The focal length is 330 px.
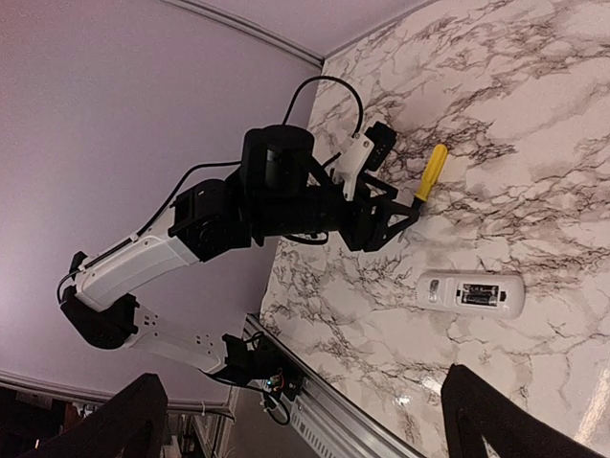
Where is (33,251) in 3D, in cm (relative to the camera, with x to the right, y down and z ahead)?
(-62.1, 5.3, 57.6)

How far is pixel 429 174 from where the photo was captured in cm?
42.0

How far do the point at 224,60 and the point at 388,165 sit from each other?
1.745 ft

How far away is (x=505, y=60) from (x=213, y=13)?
708 millimetres

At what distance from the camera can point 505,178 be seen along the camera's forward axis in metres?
0.334

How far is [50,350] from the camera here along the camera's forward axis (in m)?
0.599

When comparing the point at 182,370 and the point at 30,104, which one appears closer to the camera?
the point at 30,104

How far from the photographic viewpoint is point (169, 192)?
72.9cm

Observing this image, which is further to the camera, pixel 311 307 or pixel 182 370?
pixel 182 370

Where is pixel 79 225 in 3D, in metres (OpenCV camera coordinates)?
(-0.512, -0.007, 0.629)

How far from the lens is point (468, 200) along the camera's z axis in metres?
0.375

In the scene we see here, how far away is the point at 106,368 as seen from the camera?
2.204 feet

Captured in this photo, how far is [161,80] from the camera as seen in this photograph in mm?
690

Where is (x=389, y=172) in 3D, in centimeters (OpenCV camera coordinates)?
(13.5, -8.9, 51.2)

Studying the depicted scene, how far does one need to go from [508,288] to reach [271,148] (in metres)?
0.275

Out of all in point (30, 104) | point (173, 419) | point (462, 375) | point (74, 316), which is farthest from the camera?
point (173, 419)

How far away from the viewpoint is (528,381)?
0.255 m

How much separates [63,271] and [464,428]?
0.809 m

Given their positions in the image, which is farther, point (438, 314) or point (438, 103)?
point (438, 103)

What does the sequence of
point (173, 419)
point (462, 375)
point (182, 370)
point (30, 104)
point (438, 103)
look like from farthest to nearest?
point (173, 419)
point (182, 370)
point (30, 104)
point (438, 103)
point (462, 375)

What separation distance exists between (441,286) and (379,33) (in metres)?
0.552

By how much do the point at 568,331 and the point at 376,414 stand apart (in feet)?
0.924

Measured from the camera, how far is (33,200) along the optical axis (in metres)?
0.568
